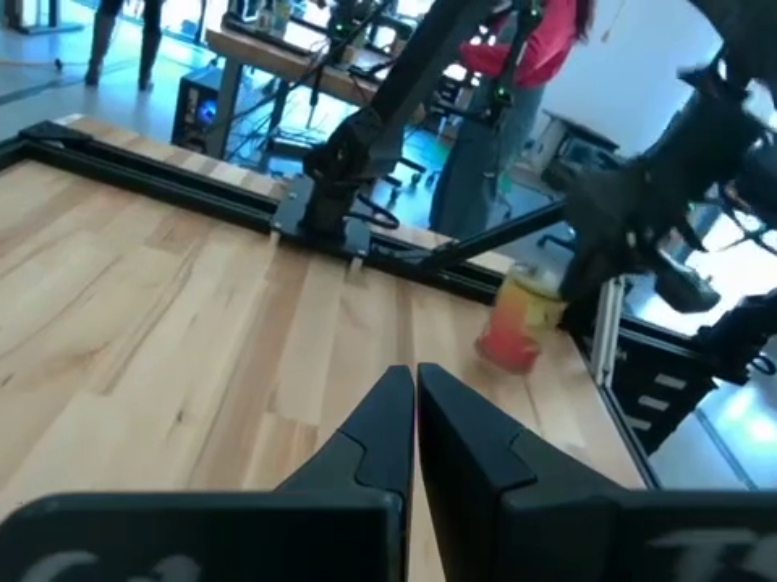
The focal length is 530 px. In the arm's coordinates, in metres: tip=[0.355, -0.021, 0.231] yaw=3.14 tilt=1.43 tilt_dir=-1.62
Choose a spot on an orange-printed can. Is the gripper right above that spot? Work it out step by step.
Orange-printed can: at (530, 307)
Where the gripper would land: below the picture
Offset right in the picture ≈ 0.209 m
Offset up in the picture ≈ 0.374 m
Picture right, in the arm's axes = (cos(yaw), sin(yaw)) = (cos(3.14), sin(3.14)) = (-1.000, 0.002)
Picture up, in the arm's axes = (-sin(yaw), cos(yaw)) = (-0.002, -1.000)
Move = offset right × picture right + offset up × picture up = 0.209 × (-1.000, 0.002) + 0.374 × (-0.002, -1.000) = (-0.210, -0.374) m
Goal = tip + move = (0.355, -0.021) + (-0.210, -0.374) = (0.145, -0.395) m
Distance to move = √((-0.210)² + (-0.374)²) = 0.429 m
Lined up (within 0.02 m)? 0.429 ≥ 0.02, so no
